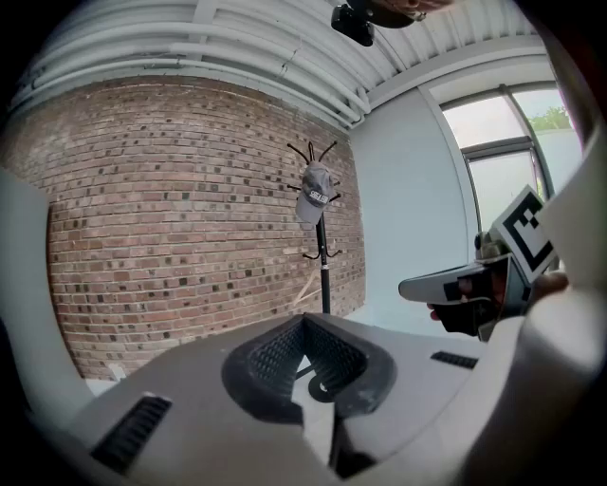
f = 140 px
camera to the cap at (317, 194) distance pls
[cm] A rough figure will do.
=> Roughly 58 centimetres from the viewpoint.
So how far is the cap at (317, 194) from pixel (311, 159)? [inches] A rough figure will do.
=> Somewhere around 16 inches.
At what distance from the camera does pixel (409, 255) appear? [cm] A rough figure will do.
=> Roughly 127 centimetres from the viewpoint.
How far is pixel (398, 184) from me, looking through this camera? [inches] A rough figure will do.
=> Roughly 51 inches.
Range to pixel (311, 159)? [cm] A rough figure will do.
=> I'd say 83 centimetres.
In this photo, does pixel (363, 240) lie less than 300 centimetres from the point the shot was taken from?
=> Yes.
